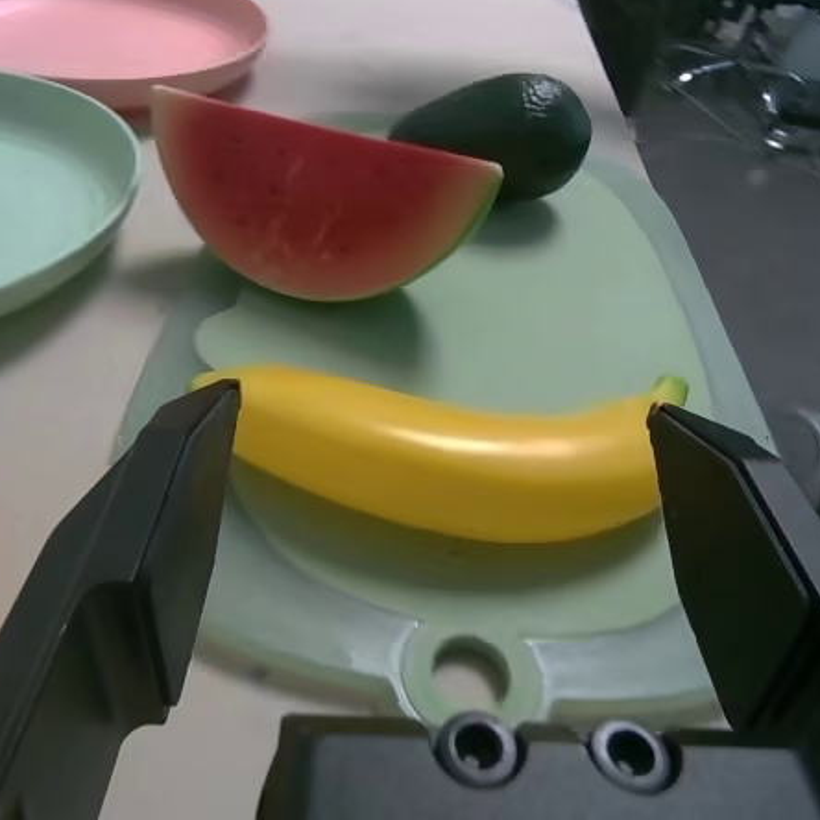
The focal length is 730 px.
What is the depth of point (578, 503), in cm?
19.4
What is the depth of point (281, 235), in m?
0.260
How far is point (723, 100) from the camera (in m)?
2.916
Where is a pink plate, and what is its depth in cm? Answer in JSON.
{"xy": [111, 30], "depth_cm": 45.3}
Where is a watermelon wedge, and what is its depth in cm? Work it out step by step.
Location: (316, 211)
Opposite edges: (169, 178), (459, 245)
Span in the image = sqrt((459 - 169)**2 + (245 - 178)**2) = 298 px
Physical span ~ 11.1 cm
Distance from the camera = focal length * physical span / span in the image = 730 * 11.1 / 298 = 27.2 cm
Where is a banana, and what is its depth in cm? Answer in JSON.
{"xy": [410, 460], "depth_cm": 18.9}
